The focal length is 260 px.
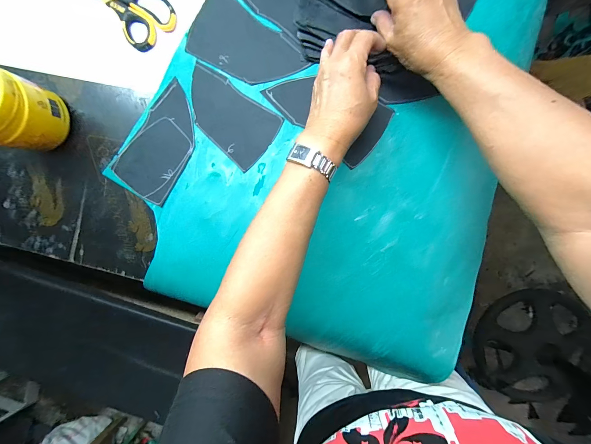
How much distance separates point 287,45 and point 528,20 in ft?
1.136

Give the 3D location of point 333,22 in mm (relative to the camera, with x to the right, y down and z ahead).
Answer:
(50, -261, 339)

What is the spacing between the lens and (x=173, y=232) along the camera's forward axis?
1.301 ft

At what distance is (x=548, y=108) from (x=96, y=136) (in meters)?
0.547

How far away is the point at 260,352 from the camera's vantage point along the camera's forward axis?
0.224 m

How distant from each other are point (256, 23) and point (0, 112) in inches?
13.03

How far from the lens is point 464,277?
42.5 cm

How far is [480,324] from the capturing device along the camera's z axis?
1.104 meters

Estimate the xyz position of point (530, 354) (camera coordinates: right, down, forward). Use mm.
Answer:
(942, 532, 1041)

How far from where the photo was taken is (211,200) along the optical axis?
39.2cm

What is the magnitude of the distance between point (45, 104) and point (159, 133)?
0.140 metres

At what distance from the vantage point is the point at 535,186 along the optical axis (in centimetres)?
22.7

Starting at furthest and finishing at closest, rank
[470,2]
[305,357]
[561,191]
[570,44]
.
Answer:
[570,44] > [305,357] > [470,2] > [561,191]

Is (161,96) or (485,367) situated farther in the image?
(485,367)

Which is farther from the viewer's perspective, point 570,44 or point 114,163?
point 570,44

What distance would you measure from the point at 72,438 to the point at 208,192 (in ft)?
5.413

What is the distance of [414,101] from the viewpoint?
1.195 ft

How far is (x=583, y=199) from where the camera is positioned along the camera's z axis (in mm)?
204

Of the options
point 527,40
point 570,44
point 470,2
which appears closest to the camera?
point 470,2

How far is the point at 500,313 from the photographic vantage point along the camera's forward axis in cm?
107.3

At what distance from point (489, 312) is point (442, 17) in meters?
1.222

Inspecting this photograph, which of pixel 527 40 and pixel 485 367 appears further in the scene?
pixel 485 367

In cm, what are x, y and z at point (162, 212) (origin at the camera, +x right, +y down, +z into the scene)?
(-20.5, -1.5, 40.0)
